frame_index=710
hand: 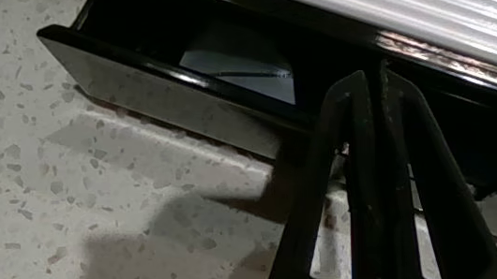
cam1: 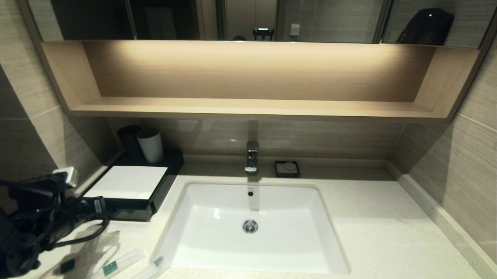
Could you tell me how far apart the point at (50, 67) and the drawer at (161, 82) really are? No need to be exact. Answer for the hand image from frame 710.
About 75 millimeters.
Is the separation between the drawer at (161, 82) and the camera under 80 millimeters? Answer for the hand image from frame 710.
No.
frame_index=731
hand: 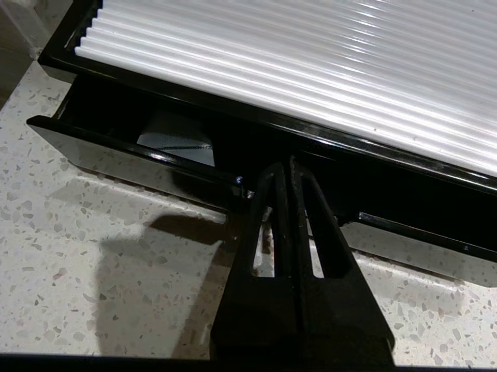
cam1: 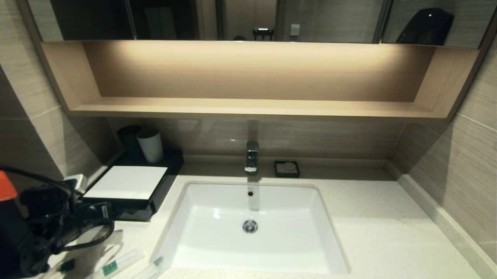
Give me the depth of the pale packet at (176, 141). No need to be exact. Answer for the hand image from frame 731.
About 149 millimeters.
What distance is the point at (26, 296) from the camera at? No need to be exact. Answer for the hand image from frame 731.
About 154 millimeters.
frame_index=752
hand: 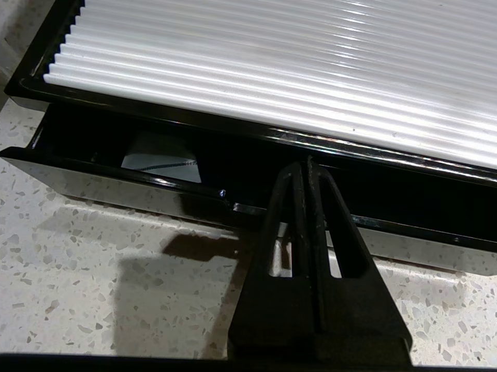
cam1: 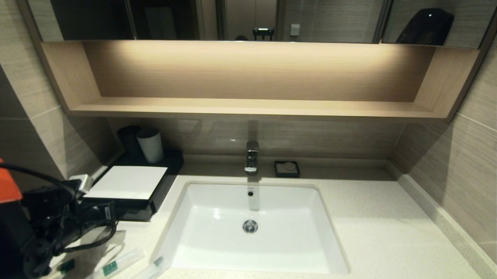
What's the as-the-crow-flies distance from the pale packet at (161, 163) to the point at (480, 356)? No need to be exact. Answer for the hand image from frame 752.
About 173 millimeters.
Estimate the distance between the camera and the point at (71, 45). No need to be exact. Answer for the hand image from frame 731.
About 122 millimeters.
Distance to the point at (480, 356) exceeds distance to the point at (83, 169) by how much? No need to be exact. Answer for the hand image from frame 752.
About 26 millimeters.
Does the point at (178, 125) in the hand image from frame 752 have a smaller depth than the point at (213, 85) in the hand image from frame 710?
Yes.
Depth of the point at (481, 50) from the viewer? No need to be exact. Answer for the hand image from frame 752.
About 131 millimeters.
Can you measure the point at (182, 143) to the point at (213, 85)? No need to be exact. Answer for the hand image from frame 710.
About 55 millimeters.
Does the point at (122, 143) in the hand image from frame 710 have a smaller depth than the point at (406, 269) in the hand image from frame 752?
No.
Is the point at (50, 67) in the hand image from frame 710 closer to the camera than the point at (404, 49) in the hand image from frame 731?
No.
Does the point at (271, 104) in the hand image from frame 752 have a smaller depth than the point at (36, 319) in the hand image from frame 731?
Yes.
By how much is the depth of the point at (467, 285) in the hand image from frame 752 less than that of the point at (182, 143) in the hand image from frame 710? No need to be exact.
46 millimeters.
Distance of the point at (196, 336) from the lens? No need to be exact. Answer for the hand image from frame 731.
About 151 millimeters.
